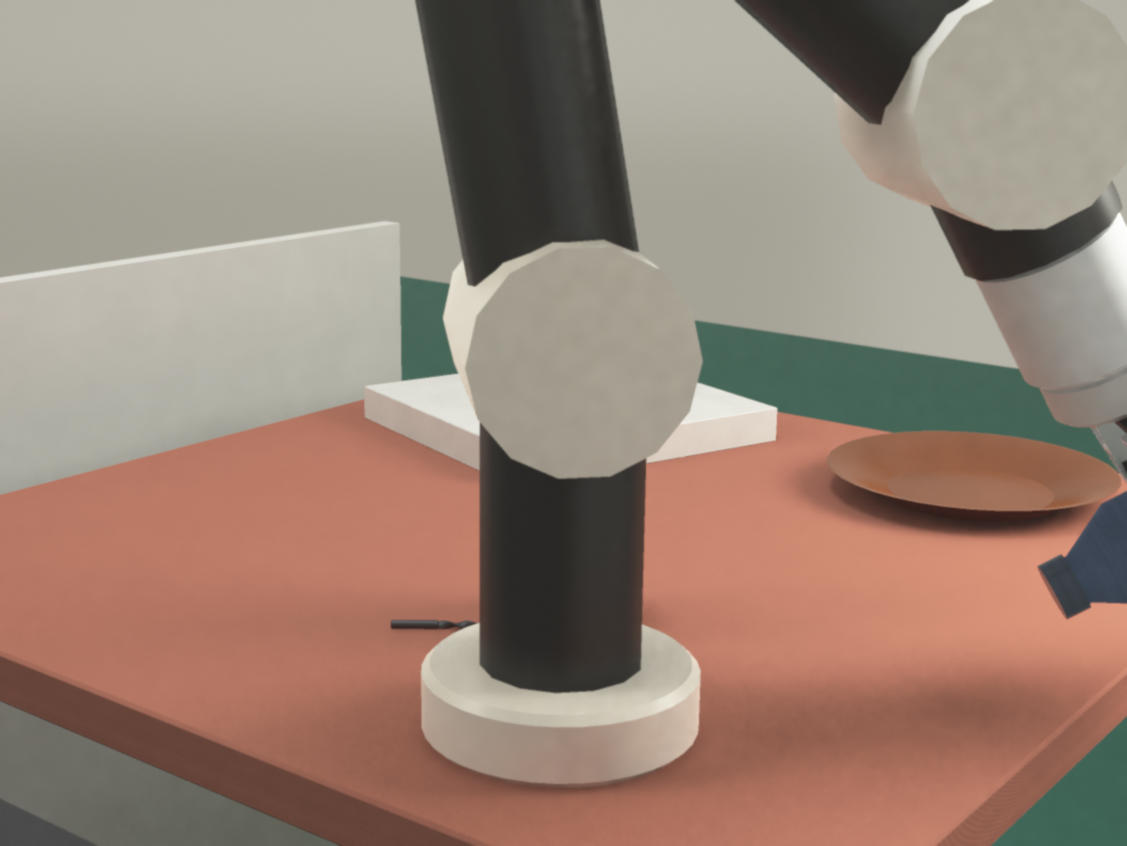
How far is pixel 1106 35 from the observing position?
0.71 m

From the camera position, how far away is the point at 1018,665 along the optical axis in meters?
0.89

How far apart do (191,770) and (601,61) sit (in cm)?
38.6

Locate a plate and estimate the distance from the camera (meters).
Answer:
(973, 474), 1.227 meters

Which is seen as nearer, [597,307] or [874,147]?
[597,307]

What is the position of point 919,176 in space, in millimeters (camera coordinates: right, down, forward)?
(153, -106, 724)

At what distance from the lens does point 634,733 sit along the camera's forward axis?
747 millimetres

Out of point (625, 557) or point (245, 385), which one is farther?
point (245, 385)

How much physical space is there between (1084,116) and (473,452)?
61.3cm

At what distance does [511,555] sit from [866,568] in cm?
35.3

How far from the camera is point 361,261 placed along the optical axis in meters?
1.61

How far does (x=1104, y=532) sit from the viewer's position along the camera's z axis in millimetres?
821

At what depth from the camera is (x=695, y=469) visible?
4.080 feet

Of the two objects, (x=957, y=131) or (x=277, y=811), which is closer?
(x=957, y=131)

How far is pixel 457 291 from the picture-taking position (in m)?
0.77

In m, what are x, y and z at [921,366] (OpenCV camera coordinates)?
(1.187, -0.188, 5.593)

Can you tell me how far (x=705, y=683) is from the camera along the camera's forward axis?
862 millimetres

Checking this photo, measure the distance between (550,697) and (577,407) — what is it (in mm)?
138
